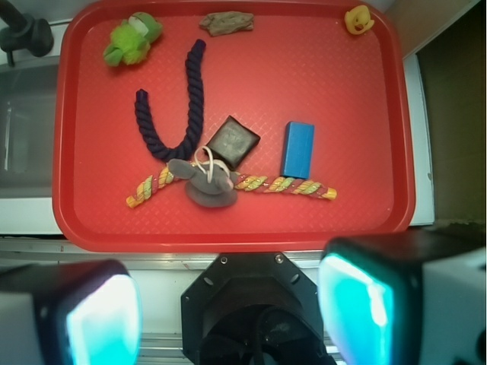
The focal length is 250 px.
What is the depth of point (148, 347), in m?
0.273
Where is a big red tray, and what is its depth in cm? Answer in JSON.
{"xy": [84, 220], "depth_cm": 28.2}
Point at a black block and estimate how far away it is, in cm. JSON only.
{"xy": [232, 139], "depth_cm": 26.3}
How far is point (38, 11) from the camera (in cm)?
28.5
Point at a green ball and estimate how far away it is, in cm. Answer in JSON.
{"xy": [131, 39], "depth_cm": 26.4}
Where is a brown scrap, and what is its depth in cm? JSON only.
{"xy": [227, 22], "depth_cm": 28.6}
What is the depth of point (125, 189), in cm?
28.4
